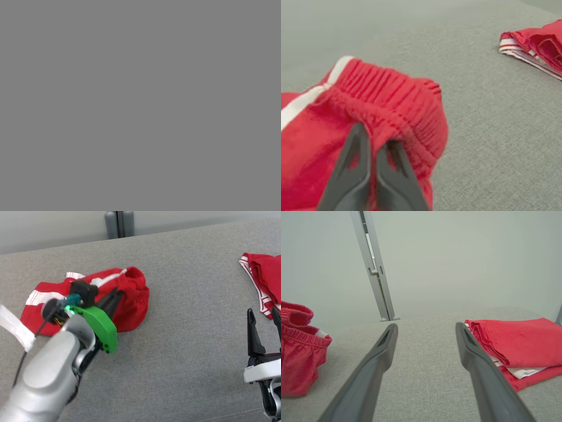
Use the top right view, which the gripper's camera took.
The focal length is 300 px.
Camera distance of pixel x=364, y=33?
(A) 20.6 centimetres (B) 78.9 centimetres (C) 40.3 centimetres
(B)
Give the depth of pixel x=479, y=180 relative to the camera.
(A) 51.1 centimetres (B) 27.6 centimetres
(B)
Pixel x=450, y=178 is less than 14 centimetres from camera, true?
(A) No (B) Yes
(A)
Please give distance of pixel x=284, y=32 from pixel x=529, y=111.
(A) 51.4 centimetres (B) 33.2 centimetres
(A)
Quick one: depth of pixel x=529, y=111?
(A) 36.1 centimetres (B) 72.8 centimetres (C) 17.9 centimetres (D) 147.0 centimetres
(A)
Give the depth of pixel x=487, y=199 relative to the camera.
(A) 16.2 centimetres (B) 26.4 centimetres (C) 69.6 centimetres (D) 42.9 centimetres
(B)
